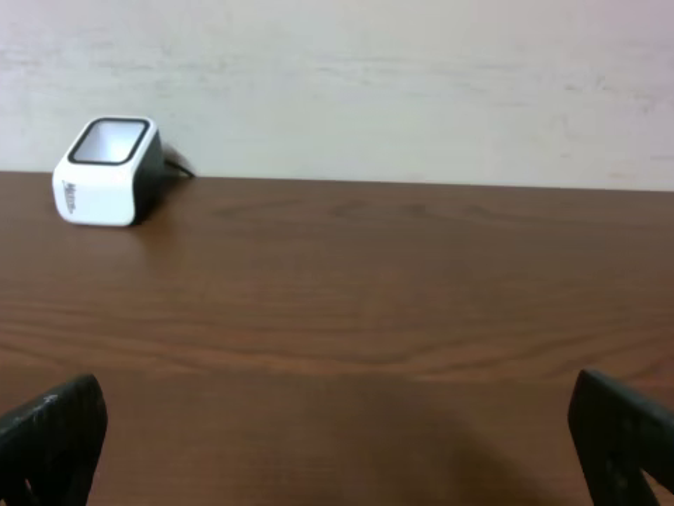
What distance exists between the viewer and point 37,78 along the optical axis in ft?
1.780

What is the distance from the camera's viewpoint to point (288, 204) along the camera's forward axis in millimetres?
538

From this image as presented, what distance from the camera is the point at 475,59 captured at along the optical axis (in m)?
0.524

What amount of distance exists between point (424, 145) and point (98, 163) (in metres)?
0.376

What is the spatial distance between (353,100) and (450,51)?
0.123 meters

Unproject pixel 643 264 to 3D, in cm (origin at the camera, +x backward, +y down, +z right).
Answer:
(-44.7, 1.2, 30.1)

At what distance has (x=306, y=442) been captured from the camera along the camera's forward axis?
0.881 feet

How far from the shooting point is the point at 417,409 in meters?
0.291

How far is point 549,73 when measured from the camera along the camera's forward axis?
1.737ft

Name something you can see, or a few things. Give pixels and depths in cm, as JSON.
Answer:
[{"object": "scanner", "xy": [106, 172], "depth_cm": 45.9}]

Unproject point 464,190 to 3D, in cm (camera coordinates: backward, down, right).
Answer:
(-58.7, -8.0, 16.3)

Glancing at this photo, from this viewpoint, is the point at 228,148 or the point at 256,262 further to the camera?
the point at 228,148

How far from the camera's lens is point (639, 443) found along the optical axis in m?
0.075

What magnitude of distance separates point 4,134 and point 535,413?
67.7cm

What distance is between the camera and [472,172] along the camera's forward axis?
59.1 centimetres

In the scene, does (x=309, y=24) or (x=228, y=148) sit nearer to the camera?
(x=309, y=24)

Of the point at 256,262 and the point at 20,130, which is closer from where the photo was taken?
the point at 256,262

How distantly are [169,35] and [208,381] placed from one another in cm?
41.1
